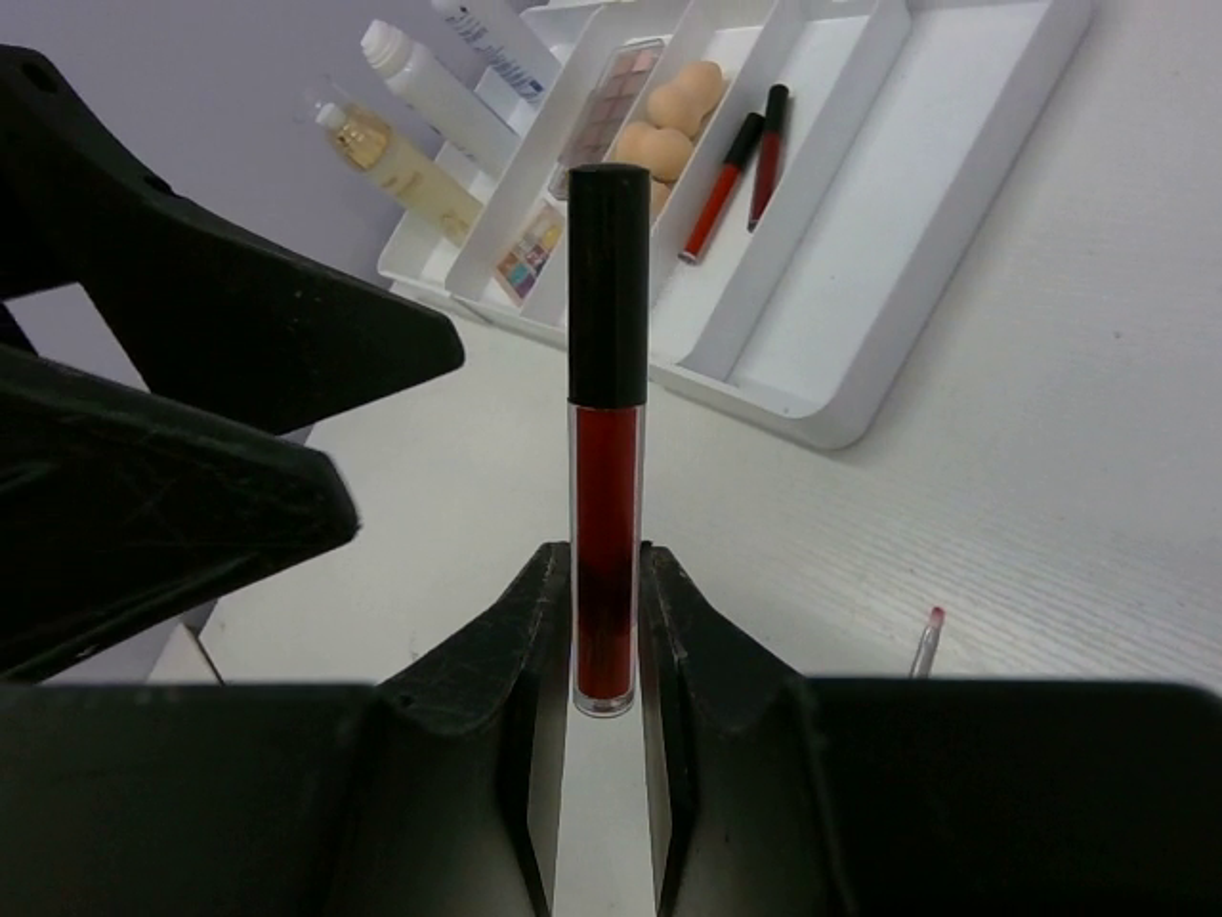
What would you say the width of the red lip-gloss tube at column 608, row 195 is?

The real-world width of the red lip-gloss tube at column 608, row 195 is close to 1.2 cm.

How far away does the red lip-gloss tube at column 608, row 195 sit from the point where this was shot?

Relative to the camera, the red lip-gloss tube at column 608, row 195 sits at a depth of 11.3 cm.

